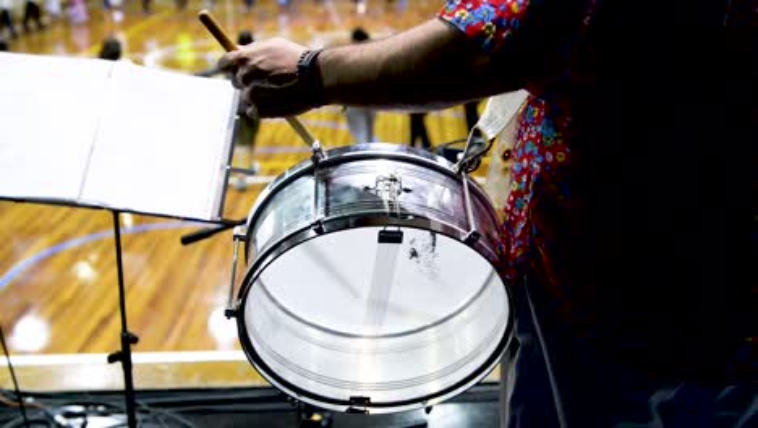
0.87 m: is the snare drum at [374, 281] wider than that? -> No
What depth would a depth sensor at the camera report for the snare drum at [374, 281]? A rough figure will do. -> About 1.6 m
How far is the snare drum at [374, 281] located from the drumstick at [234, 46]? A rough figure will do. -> About 0.4 m
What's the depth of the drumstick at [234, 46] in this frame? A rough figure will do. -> About 1.5 m
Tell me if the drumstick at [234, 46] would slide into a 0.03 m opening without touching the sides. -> Yes
